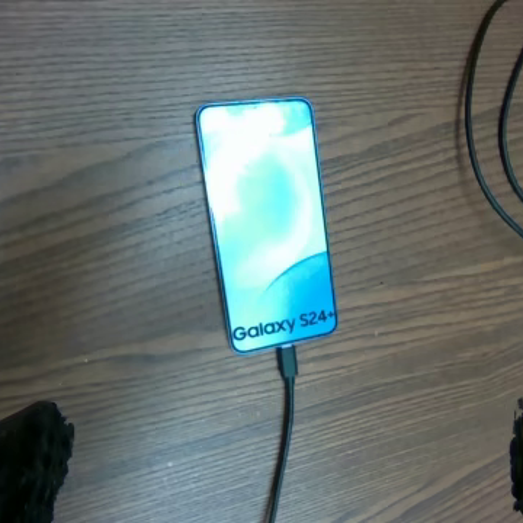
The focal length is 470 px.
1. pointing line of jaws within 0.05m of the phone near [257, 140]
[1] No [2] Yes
[2]
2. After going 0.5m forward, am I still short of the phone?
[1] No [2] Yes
[1]
